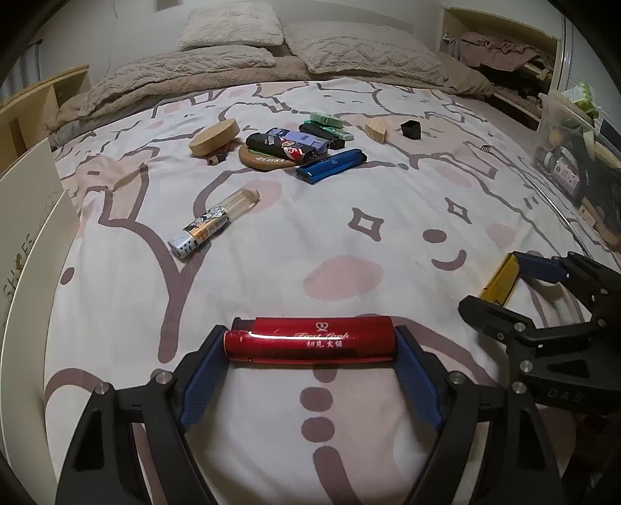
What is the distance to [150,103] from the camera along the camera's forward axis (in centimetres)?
47.1

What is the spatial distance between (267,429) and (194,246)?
4.68 inches

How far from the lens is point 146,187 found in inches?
8.15

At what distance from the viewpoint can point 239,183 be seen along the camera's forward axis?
20.0cm

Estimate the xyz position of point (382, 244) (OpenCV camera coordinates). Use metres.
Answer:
(0.050, -0.015, 0.153)

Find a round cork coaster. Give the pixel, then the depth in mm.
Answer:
(268, 160), 211 mm

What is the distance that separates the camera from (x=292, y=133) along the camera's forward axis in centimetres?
23.5

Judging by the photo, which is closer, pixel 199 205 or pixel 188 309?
pixel 188 309

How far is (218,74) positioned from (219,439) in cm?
81.0

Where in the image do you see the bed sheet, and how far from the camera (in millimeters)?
[388,209], 177 millimeters

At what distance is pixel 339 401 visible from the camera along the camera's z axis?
0.303 ft

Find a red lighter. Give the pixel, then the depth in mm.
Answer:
[310, 343], 101 mm

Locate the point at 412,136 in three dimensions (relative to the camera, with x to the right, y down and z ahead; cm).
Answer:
(16.0, -19.8, 30.0)

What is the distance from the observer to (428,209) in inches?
7.15

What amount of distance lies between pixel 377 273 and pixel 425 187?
0.420ft

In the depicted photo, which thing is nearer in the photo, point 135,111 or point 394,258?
point 394,258

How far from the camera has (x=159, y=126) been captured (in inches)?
13.36

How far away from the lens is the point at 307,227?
6.37 inches

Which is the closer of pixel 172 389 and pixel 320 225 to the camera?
pixel 172 389

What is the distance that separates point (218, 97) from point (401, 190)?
50.0 centimetres
